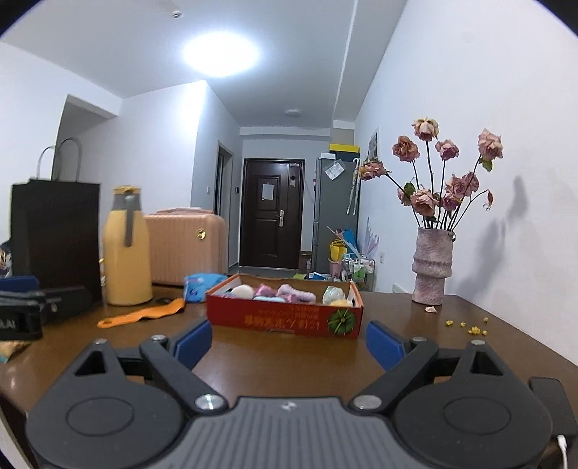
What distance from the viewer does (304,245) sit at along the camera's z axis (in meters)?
5.181

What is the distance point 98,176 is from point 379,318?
3990 mm

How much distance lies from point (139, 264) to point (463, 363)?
0.726 m

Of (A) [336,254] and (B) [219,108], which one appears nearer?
(A) [336,254]

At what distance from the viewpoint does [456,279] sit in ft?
3.114

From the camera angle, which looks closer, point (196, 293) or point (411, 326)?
point (411, 326)

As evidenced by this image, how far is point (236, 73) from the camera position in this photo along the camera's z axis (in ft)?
8.615

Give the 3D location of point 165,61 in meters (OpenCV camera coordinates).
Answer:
(-1.397, -2.245, 2.154)

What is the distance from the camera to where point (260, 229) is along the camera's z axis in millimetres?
5200

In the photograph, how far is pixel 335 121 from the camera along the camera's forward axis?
12.271 feet

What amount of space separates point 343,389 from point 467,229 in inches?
33.49

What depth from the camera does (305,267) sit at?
5026 millimetres

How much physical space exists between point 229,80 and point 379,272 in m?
2.914

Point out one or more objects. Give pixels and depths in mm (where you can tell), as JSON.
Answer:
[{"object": "orange strap", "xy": [144, 315], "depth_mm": 563}, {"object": "yellow thermos", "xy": [126, 249], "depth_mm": 595}, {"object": "blue tissue pack", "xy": [201, 285]}, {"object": "cream ball", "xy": [242, 291]}, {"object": "brown table", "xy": [285, 356], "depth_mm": 450}, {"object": "black paper bag", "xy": [54, 234]}]

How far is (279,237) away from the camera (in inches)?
204.68

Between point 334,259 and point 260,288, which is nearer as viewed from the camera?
point 260,288

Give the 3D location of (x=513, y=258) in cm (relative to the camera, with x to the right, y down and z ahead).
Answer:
(65.4, -0.6, 58.6)

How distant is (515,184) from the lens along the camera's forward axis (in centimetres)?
55.9
